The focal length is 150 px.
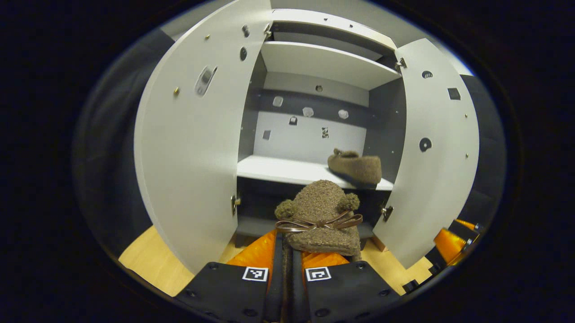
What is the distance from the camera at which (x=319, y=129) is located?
0.62 meters

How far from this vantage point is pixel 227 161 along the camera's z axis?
0.32 m

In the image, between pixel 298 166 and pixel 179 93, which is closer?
pixel 179 93

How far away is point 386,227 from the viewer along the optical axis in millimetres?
357

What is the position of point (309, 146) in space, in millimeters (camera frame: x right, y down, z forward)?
(107, -85, 644)

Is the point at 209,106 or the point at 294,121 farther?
the point at 294,121

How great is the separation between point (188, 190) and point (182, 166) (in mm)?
46

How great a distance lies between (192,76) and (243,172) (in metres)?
0.31

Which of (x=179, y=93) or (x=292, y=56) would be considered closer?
(x=179, y=93)

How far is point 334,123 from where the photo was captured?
608mm

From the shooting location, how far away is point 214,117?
0.21m

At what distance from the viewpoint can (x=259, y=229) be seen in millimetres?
428

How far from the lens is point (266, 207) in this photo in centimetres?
55.7

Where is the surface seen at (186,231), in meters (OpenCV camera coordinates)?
(-0.155, 0.120, 0.158)

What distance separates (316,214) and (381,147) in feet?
1.70

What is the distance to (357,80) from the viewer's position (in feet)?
1.60

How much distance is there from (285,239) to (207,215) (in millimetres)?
208

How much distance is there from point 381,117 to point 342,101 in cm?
19.7

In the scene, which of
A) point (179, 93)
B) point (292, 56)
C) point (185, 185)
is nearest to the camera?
point (179, 93)

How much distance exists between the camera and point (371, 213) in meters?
0.47

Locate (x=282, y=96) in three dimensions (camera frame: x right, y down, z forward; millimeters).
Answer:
(-17, -331, 566)

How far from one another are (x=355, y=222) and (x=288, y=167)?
0.41m

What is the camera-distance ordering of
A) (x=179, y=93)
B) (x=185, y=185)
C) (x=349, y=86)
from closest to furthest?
(x=179, y=93) → (x=185, y=185) → (x=349, y=86)
